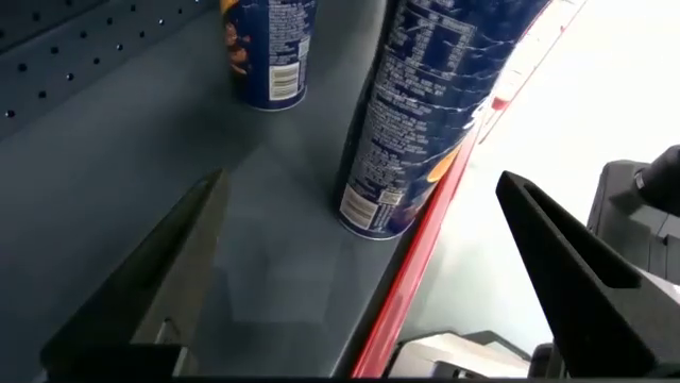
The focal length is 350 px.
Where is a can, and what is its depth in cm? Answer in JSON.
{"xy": [268, 25], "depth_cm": 23.7}
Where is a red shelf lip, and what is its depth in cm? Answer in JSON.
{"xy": [411, 271], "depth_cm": 24.8}
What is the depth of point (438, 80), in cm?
14.3
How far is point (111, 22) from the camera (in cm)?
29.0
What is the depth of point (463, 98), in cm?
15.0
